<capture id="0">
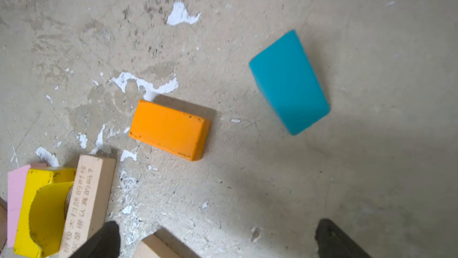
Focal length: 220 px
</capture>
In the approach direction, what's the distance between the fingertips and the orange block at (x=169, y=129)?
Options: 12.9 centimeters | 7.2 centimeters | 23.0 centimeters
7.2 centimeters

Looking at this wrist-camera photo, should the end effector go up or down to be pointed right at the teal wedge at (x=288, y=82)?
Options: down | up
up

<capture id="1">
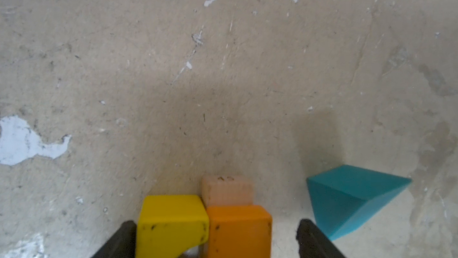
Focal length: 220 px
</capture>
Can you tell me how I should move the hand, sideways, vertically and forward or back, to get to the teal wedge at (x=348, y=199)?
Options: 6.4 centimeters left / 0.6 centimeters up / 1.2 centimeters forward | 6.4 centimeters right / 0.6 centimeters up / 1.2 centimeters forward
6.4 centimeters right / 0.6 centimeters up / 1.2 centimeters forward

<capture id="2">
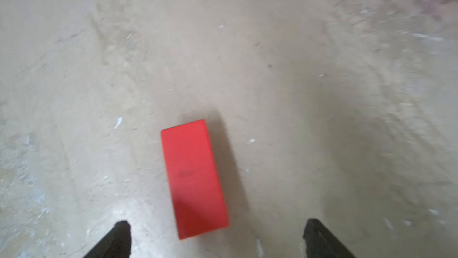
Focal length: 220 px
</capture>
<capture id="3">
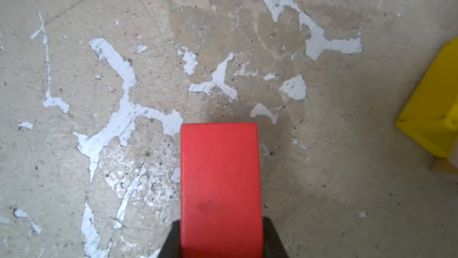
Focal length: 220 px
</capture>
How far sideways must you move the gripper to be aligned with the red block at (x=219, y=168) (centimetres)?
0.2 centimeters right

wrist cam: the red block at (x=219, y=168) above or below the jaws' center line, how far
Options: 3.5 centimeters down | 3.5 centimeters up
3.5 centimeters up

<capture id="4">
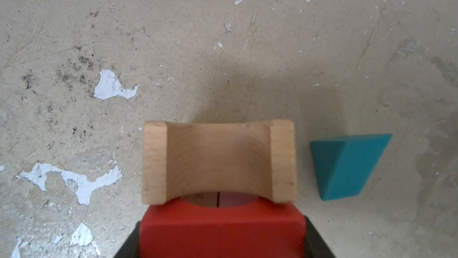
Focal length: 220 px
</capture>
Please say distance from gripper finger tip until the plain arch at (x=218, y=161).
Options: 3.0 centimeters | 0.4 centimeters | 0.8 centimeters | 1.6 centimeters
3.0 centimeters

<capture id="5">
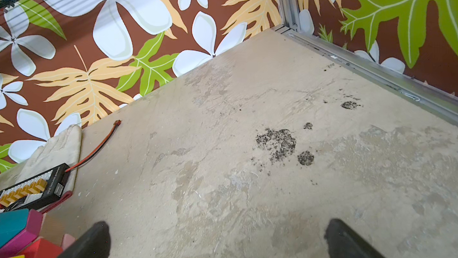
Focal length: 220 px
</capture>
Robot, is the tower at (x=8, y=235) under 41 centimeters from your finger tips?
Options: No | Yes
Yes

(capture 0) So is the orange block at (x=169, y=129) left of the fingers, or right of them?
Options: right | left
left

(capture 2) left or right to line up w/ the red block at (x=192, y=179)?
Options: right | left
left

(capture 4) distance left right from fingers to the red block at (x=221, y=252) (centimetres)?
0.3 centimeters right

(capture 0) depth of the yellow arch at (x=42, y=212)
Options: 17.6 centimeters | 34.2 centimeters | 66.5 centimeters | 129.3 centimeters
17.6 centimeters

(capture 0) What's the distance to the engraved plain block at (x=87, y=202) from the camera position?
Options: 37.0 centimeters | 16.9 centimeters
16.9 centimeters

